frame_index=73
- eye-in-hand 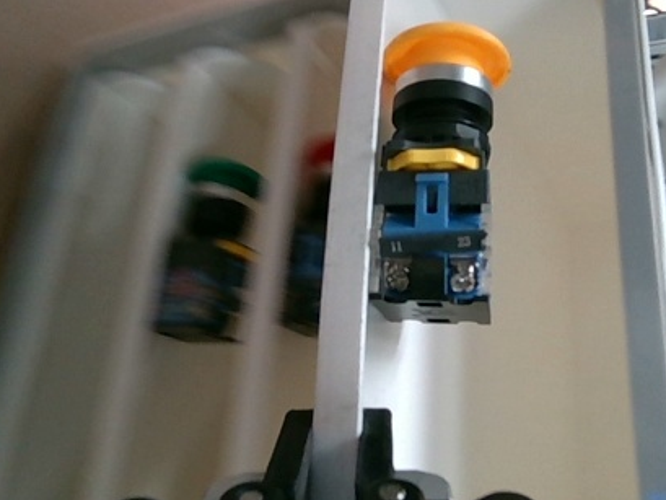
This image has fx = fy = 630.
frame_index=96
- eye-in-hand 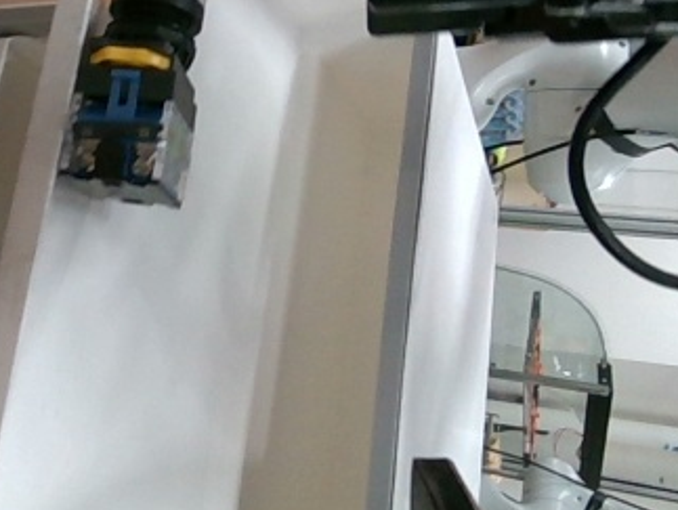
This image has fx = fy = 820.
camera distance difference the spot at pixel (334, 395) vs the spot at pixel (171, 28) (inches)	4.7
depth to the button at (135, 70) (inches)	9.8
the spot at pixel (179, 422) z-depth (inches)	13.4
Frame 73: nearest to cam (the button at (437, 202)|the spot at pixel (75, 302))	button at (437, 202)
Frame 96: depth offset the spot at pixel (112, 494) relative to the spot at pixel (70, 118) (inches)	2.2
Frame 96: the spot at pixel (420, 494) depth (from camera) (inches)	6.0
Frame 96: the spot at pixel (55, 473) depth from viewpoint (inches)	10.8
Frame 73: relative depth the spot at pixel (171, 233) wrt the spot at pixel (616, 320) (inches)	2.3
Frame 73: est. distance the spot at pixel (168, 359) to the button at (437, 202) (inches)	6.2
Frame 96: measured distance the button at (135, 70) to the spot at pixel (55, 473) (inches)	5.5
